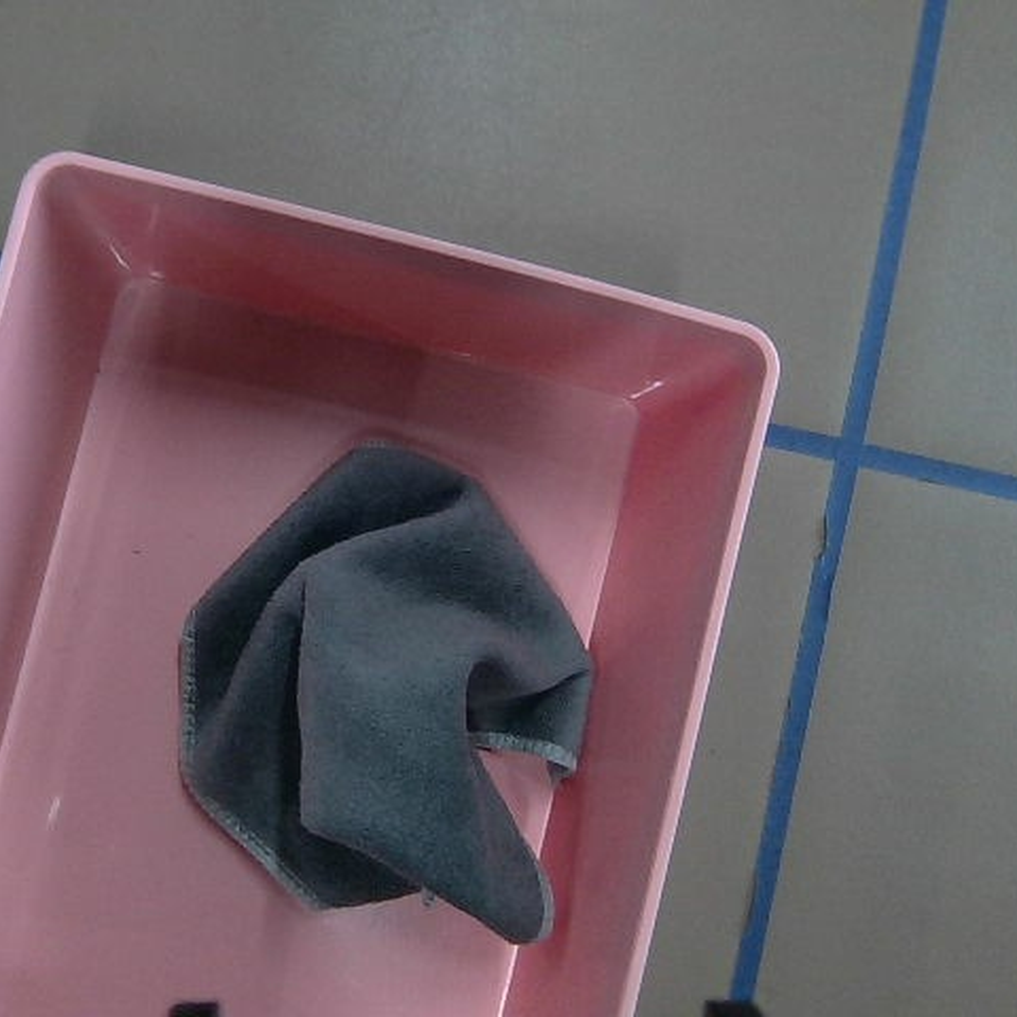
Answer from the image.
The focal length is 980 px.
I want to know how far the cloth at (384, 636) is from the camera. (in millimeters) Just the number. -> 354
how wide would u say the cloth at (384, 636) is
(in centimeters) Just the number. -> 16.1
